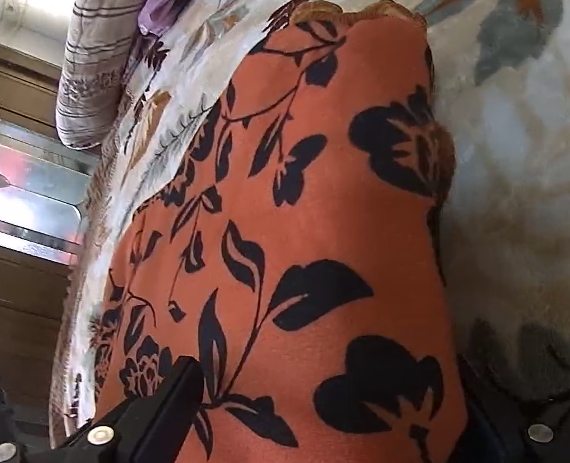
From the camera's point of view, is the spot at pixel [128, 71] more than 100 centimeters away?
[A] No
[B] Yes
[A]
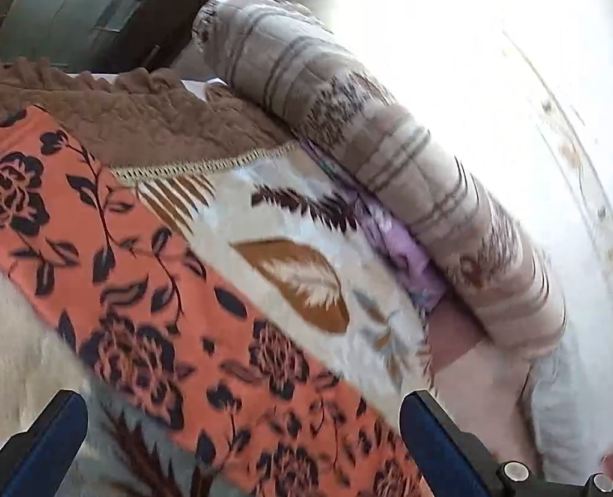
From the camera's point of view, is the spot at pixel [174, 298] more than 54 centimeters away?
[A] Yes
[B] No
[B]
